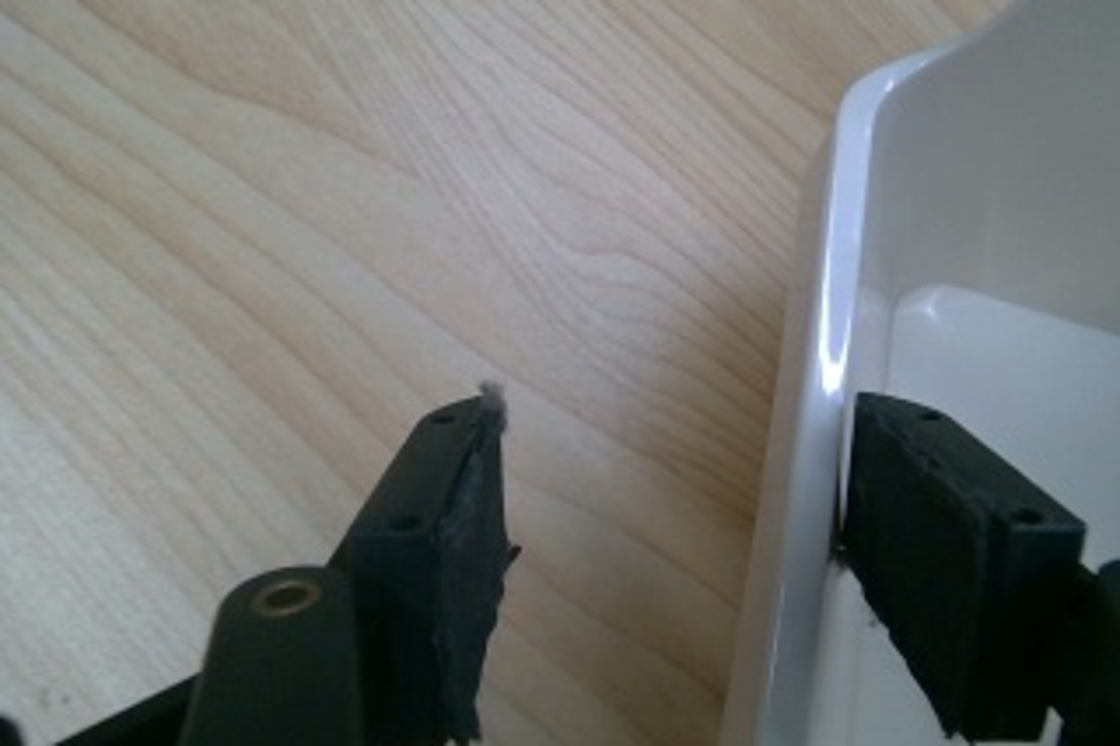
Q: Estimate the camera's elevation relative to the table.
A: 148 mm
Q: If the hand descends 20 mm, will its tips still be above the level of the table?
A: yes
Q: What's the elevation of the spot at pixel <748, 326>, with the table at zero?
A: 0 mm
